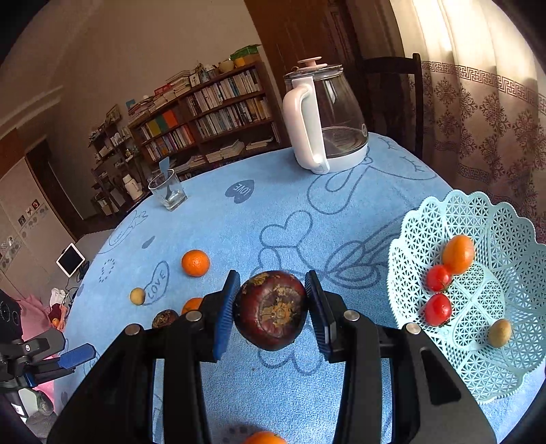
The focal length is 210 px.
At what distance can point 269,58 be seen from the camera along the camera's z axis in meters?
1.421

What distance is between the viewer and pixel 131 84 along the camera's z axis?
1.623 meters

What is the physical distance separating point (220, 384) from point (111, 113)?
10.310 ft

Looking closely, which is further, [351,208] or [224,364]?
[351,208]

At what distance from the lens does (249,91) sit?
152.6 centimetres

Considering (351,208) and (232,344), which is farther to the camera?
(351,208)

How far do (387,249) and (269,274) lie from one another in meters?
0.168

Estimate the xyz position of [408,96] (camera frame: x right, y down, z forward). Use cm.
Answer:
(71.1, -65.5, 75.5)

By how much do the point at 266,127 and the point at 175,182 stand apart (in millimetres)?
1566

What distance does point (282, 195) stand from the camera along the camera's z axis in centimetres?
34.9

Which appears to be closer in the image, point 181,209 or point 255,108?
point 181,209

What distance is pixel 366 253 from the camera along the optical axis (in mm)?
217

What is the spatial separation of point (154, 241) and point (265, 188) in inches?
9.62

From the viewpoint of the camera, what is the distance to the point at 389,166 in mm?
316

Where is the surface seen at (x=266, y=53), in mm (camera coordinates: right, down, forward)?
(-39, -1491, 1391)

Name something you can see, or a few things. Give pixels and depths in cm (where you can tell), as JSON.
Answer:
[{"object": "light-blue lattice basket", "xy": [505, 369]}, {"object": "blue tablecloth", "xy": [307, 212], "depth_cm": 29.5}, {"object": "dark purple-brown mangosteen", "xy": [271, 311], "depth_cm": 9.8}]

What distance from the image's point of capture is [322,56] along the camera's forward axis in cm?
133.7

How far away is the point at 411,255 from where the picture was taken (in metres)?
0.168
